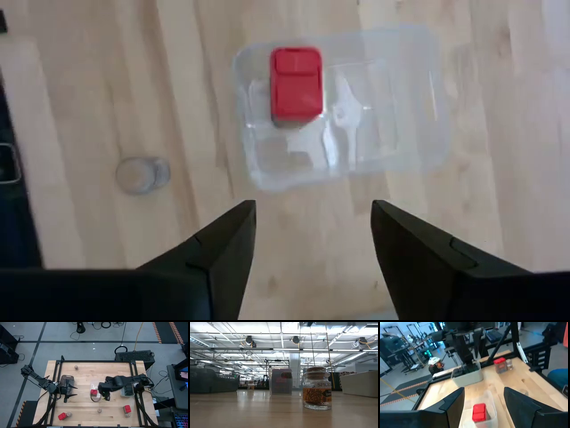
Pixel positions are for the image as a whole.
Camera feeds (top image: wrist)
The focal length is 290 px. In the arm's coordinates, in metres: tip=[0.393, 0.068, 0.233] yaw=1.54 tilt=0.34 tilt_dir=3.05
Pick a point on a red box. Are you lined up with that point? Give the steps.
Red box: at (297, 83)
Going straight down, the gripper lands at: (289, 171)
Offset right in the image ≈ 0.003 m
Offset up in the image ≈ 0.085 m
Image right, in the arm's axes = (cos(yaw), sin(yaw)) = (cos(1.54), sin(1.54)) = (0.031, 1.000)
Image up, in the arm's axes = (-sin(yaw), cos(yaw)) = (-1.000, 0.031)
Move = offset right × image right + offset up × image up = 0.003 × (0.031, 1.000) + 0.085 × (-1.000, 0.031) = (-0.085, 0.006) m
New position = tip + move = (0.393, 0.068) + (-0.085, 0.006) = (0.308, 0.074) m
Length of the move = √((-0.085)² + 0.006²) = 0.085 m
Lined up (within 0.02 m)? 0.085 ≥ 0.02, so no
